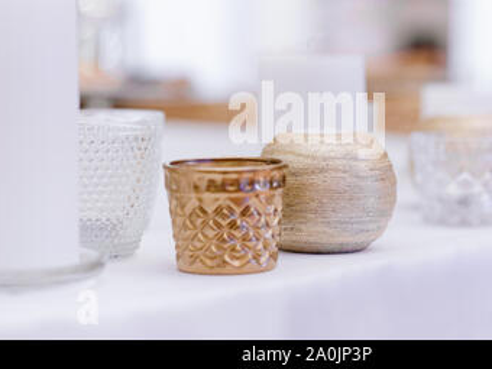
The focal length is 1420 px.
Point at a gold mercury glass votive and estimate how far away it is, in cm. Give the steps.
Position in the image: (226, 213)
Edge pixels: (222, 158), (229, 272)
Apparent span = sqrt((229 - 222)**2 + (272 - 158)**2) = 114 px
Physical span ~ 6.5 cm
Depth = focal length * physical span / apparent span = 1420 * 6.5 / 114 = 81.0 cm
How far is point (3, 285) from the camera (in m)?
0.758
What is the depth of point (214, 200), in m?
0.806
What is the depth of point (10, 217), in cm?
76.7
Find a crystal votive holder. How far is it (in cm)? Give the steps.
Position in the image: (117, 177)
Edge pixels: (110, 256), (123, 110)
Apparent span = sqrt((123 - 110)**2 + (256 - 110)**2) = 147 px
Physical span ~ 8.9 cm
Depth = focal length * physical span / apparent span = 1420 * 8.9 / 147 = 86.0 cm
